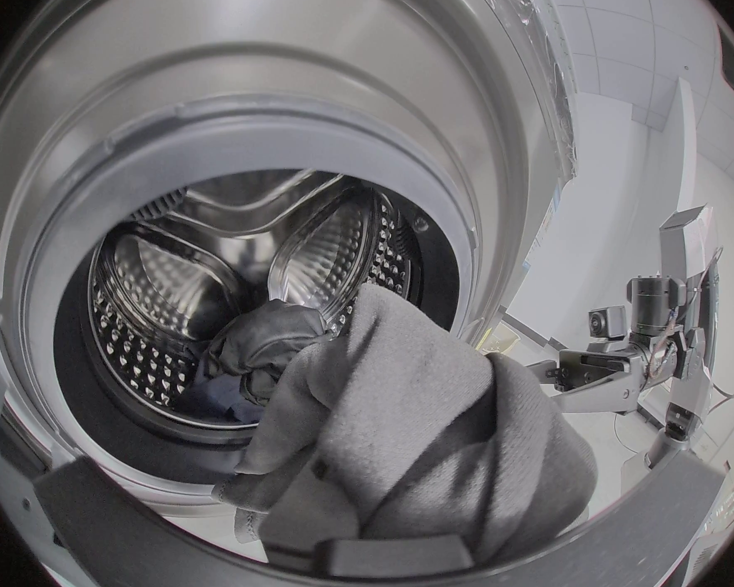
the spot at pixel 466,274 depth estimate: 15.5 centimeters
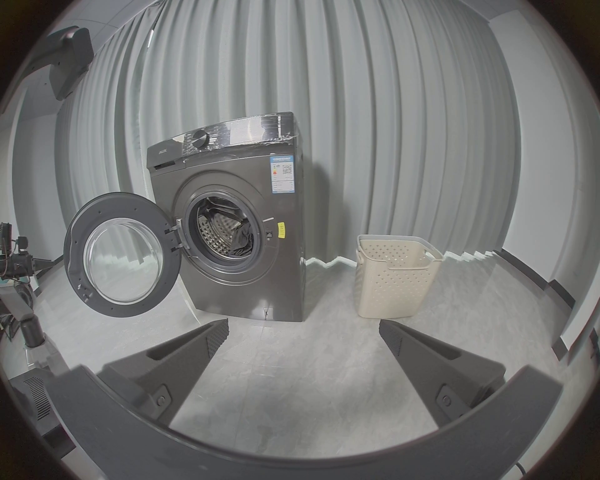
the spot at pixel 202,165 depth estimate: 45.5 centimeters
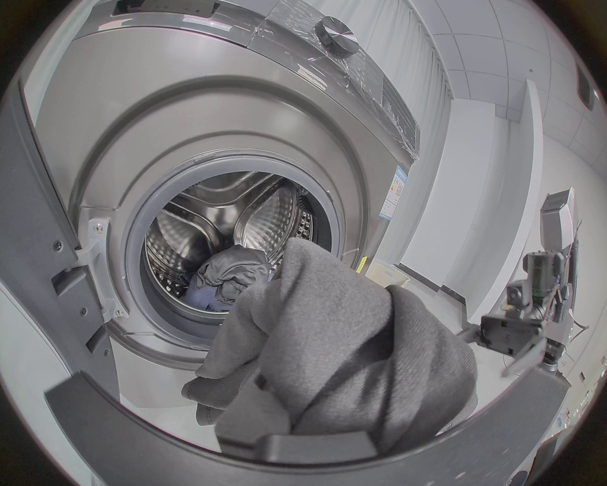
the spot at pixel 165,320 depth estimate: 17.9 centimeters
